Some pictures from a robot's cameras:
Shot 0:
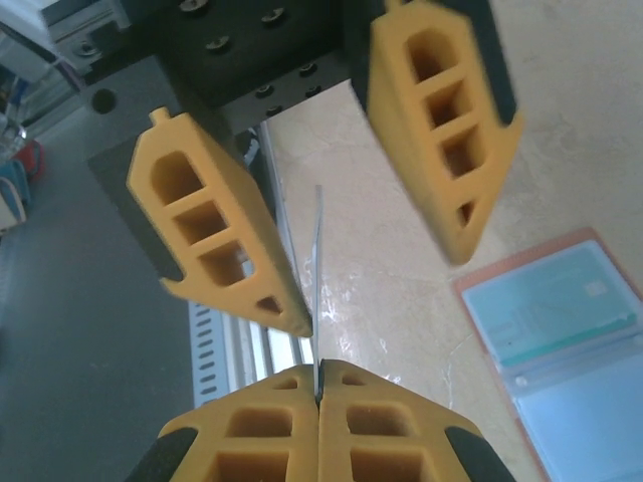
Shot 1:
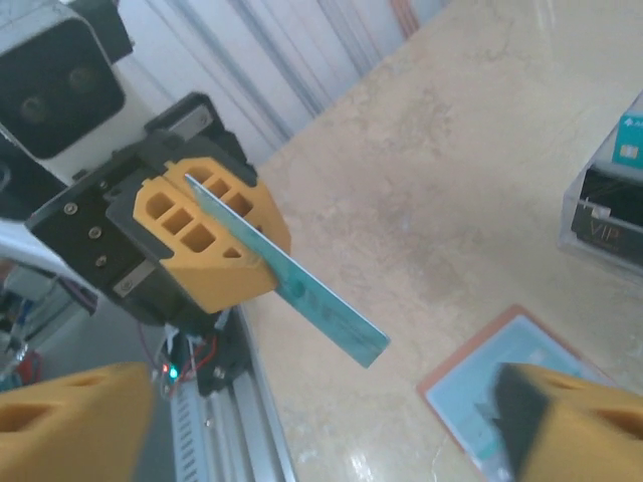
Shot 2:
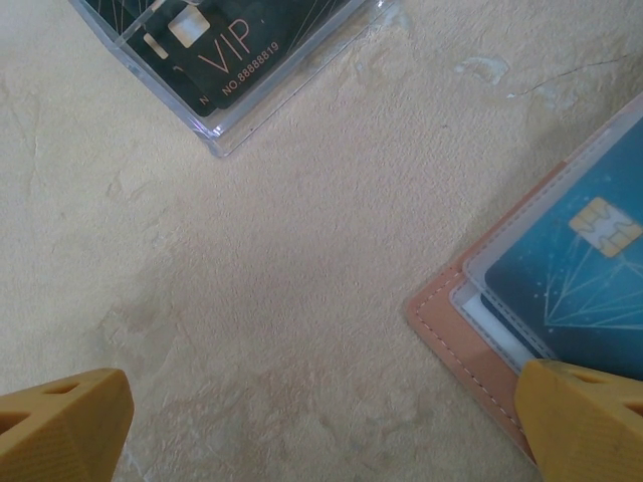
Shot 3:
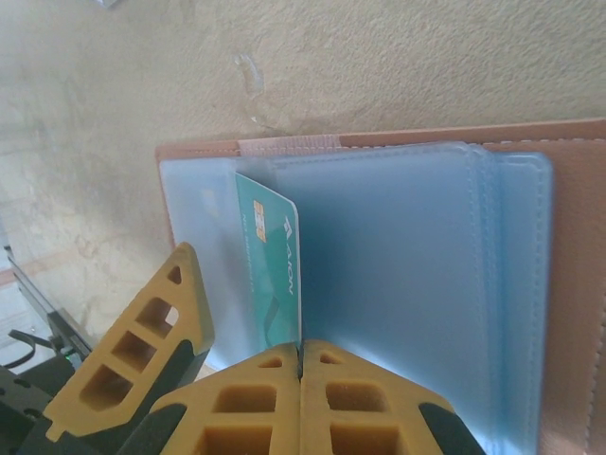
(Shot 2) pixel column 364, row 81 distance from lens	13.4 cm
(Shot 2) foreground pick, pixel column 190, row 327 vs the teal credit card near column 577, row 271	the teal credit card near column 577, row 271
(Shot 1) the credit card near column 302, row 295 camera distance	14.1 cm
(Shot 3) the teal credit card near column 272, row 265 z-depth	10.3 cm
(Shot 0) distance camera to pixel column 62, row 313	50.6 cm
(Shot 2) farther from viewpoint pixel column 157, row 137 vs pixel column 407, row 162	pixel column 157, row 137
